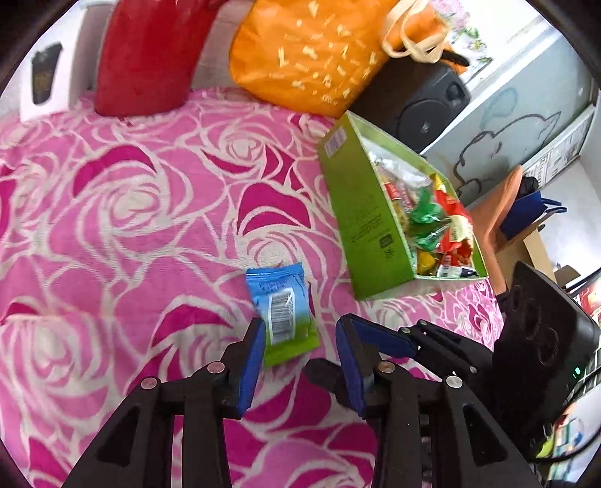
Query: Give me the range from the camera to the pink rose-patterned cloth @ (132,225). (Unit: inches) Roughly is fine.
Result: 5 in
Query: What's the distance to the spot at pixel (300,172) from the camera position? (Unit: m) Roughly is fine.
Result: 0.25 m
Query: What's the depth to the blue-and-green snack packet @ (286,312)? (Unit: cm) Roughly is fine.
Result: 15 cm
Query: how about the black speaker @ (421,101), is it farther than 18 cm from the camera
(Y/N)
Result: Y
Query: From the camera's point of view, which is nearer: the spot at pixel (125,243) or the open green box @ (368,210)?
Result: the spot at pixel (125,243)
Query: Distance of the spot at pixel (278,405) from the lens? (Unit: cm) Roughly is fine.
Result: 13 cm
